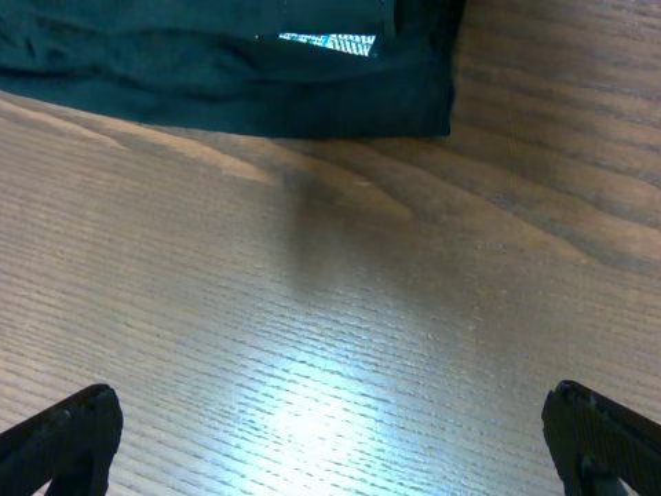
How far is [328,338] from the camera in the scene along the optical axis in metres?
0.197

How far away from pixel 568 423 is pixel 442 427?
11.2cm

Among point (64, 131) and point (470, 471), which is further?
point (64, 131)

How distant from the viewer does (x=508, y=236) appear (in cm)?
18.7

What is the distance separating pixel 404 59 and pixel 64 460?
15.6 cm

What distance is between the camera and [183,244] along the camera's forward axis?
20.6cm

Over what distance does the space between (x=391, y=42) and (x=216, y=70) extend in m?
0.076

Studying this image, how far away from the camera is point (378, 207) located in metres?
0.195

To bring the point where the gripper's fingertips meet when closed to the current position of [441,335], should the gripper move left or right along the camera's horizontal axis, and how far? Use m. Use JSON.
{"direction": "right", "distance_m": 0.048}

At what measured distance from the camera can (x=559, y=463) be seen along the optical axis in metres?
0.089

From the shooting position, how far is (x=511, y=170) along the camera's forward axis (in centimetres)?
18.8

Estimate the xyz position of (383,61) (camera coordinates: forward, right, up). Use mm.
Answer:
(167, 20, 70)

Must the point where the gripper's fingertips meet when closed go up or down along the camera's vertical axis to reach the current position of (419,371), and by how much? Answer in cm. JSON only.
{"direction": "down", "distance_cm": 1.9}

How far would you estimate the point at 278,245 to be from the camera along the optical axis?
0.200 meters

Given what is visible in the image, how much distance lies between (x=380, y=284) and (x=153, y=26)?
0.141 metres

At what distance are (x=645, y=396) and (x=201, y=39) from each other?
0.234 metres

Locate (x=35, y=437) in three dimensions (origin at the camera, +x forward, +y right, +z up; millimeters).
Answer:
(69, -46, -29)

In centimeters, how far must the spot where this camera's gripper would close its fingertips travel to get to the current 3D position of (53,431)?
5.1

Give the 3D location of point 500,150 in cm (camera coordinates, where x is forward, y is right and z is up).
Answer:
(18.8, 7.2, 4.1)

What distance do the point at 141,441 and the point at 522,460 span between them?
170 millimetres

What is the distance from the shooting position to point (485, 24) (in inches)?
7.48

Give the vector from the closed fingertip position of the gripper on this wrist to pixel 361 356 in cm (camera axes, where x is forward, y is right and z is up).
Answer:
(9.9, 1.4, -1.3)

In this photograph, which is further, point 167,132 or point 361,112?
point 167,132

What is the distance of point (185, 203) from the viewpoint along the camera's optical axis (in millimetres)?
206
